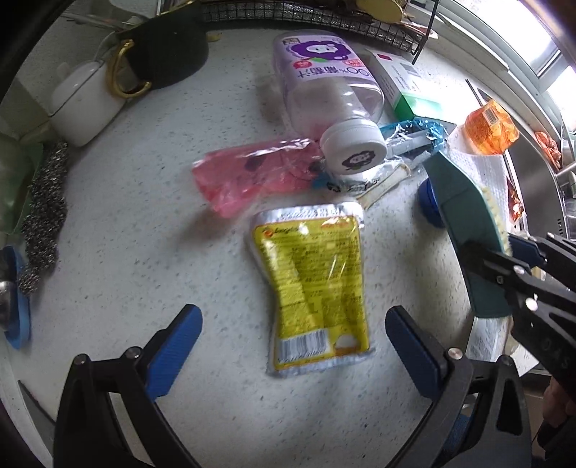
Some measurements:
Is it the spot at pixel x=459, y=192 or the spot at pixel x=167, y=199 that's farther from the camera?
the spot at pixel x=167, y=199
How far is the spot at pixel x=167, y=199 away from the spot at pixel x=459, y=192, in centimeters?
about 18.2 centimeters
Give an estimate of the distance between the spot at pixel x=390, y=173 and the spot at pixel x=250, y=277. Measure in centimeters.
about 11.9 centimeters
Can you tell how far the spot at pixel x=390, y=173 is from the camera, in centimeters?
about 14.1 centimeters
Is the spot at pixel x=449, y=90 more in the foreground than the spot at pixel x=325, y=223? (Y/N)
N
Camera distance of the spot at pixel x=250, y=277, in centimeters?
about 12.1 centimeters
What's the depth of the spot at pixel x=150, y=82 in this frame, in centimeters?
about 13.8 centimeters
